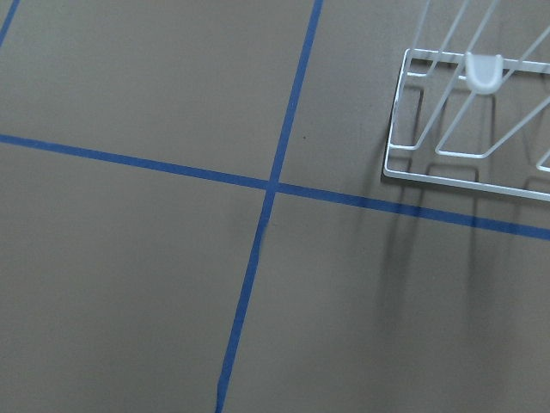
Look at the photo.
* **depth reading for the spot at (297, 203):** 38.9 centimetres
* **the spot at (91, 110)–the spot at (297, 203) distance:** 26.6 centimetres
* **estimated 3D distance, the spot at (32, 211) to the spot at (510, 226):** 48.4 centimetres
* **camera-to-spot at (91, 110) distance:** 45.7 centimetres
